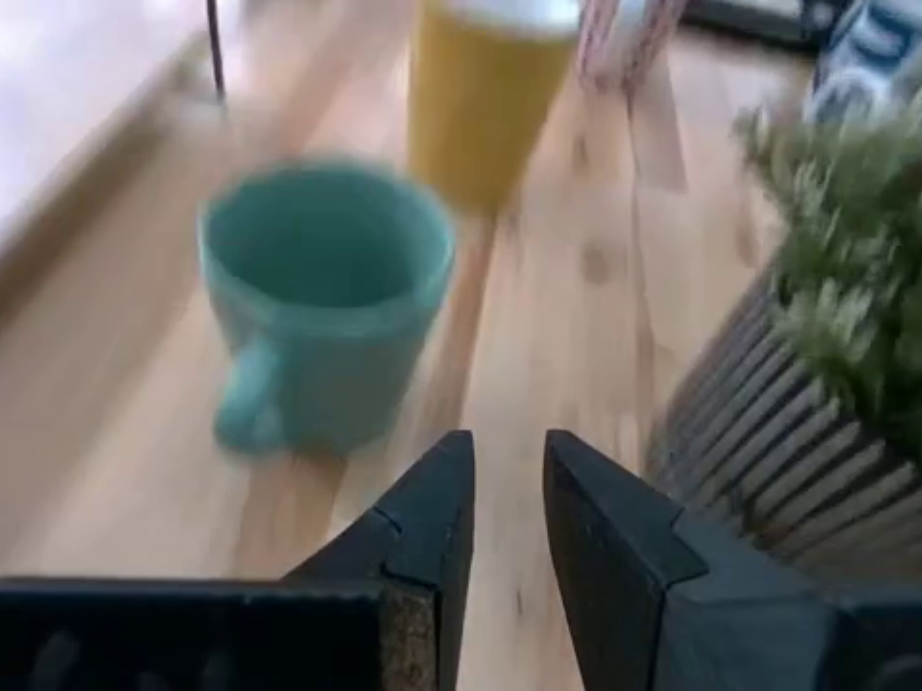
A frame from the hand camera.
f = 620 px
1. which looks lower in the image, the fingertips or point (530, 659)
point (530, 659)
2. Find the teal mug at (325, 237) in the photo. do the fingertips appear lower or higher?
lower
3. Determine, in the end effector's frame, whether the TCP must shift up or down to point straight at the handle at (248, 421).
down
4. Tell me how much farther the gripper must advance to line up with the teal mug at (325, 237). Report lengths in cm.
16.2 cm
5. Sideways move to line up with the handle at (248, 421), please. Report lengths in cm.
7.5 cm to the left
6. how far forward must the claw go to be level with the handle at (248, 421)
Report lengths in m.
0.076 m
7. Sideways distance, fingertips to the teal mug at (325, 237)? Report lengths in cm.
6.6 cm to the left
